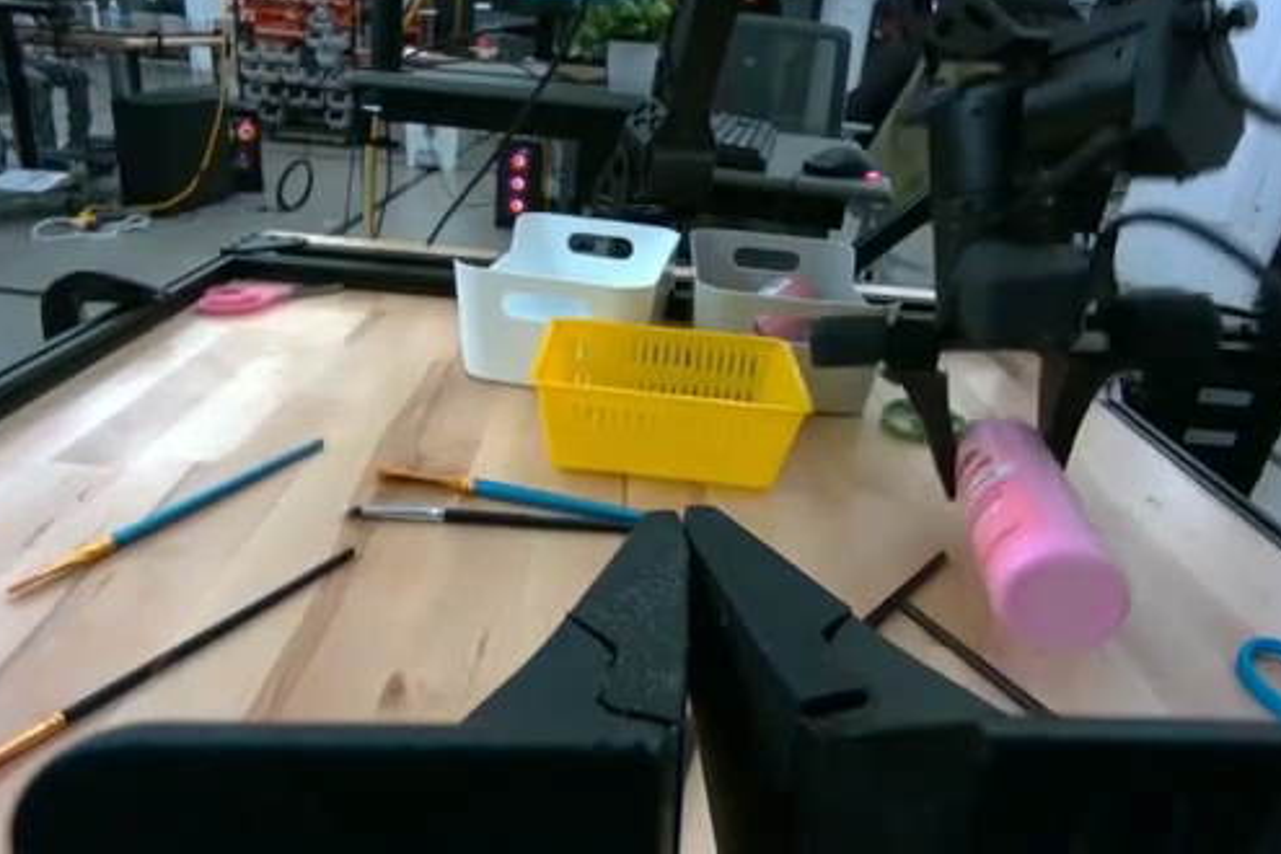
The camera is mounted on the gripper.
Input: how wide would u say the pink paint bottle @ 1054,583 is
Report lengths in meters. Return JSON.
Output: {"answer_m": 0.047}
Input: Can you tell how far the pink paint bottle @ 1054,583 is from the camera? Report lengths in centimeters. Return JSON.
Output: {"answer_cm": 32.4}
